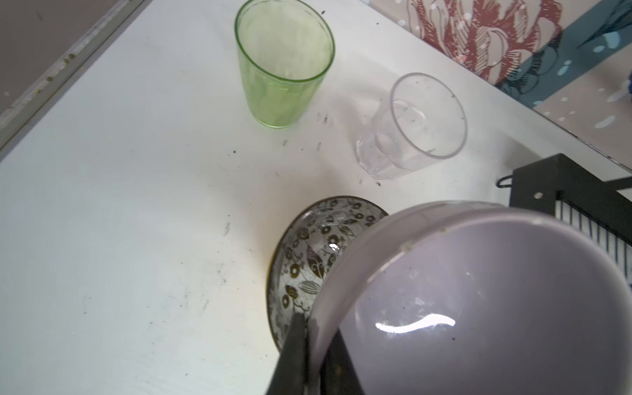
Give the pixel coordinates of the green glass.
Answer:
(283, 67)

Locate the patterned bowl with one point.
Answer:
[311, 245]

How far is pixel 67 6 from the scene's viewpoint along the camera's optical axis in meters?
0.24

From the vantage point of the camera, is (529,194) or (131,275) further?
(529,194)

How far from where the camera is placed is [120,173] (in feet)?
0.69

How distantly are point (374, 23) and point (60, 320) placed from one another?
473 mm

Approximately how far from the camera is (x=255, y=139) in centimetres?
25.5

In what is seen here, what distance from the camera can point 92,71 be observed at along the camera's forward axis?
223 mm

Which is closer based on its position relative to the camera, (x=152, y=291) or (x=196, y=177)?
(x=152, y=291)

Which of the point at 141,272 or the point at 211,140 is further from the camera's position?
the point at 211,140

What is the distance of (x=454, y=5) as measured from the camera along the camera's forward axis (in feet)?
1.17

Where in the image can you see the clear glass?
(413, 126)

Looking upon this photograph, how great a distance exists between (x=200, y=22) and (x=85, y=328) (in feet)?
1.00

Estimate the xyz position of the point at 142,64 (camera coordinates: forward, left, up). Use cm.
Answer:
(23.9, 18.2, 13.1)

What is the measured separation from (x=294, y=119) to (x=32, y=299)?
25.7cm

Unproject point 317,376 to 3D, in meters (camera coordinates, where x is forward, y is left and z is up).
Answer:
(0.068, 0.000, -0.047)

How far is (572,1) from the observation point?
12.47 inches

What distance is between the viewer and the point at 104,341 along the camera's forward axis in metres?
0.18

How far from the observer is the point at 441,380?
0.402 ft

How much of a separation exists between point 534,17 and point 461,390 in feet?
1.55
